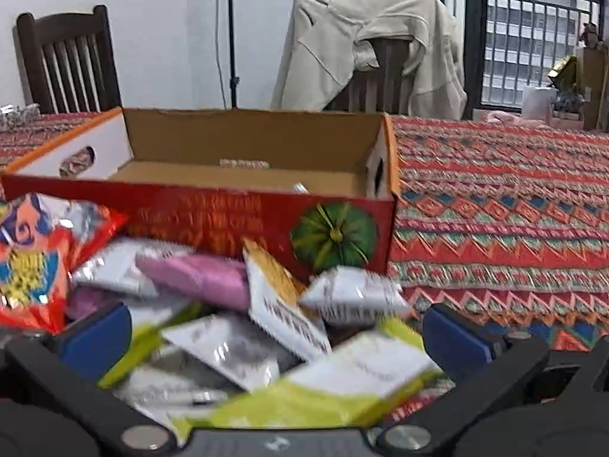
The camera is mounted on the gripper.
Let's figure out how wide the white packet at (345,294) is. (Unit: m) My estimate is 0.033 m.
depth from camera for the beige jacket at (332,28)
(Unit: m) Roughly 1.226 m.
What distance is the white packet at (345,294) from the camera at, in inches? The depth is 9.5 in.
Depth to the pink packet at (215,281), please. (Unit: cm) Close to 24.0 cm.
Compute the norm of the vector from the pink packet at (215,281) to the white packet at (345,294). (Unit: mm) That's roughly 72 mm.
